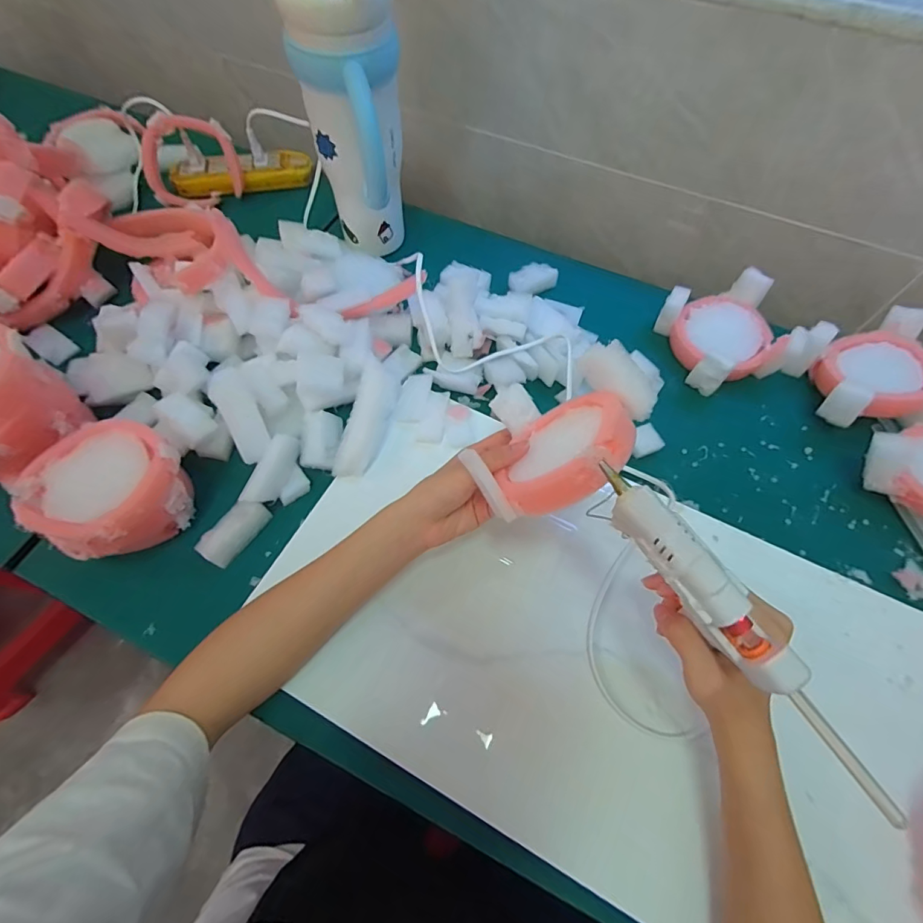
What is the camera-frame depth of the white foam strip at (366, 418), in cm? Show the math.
Opposite edges: (383, 363), (347, 476)
Real span across the line of sight ~ 11.4 cm
Apparent span = sqrt((383 - 347)**2 + (476 - 363)**2) = 119 px
Focal length ~ 450 px
Depth = focal length * real span / apparent span = 450 * 11.4 / 119 = 43.1 cm
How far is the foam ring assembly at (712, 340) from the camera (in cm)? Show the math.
Opposite edges: (656, 320), (769, 289)
Real span across the line of sight ~ 12.9 cm
Apparent span = sqrt((769 - 656)**2 + (320 - 289)**2) = 117 px
Depth = focal length * real span / apparent span = 450 * 12.9 / 117 = 49.6 cm
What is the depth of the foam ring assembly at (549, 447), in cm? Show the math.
Opposite edges: (483, 495), (633, 421)
Real span across the line of sight ~ 11.6 cm
Apparent span = sqrt((633 - 483)**2 + (495 - 421)**2) = 167 px
Depth = focal length * real span / apparent span = 450 * 11.6 / 167 = 31.3 cm
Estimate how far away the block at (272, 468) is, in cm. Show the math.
Opposite edges: (291, 436), (256, 503)
Real span across the line of sight ~ 6.8 cm
Apparent span = sqrt((291 - 256)**2 + (503 - 436)**2) = 76 px
Depth = focal length * real span / apparent span = 450 * 6.8 / 76 = 40.3 cm
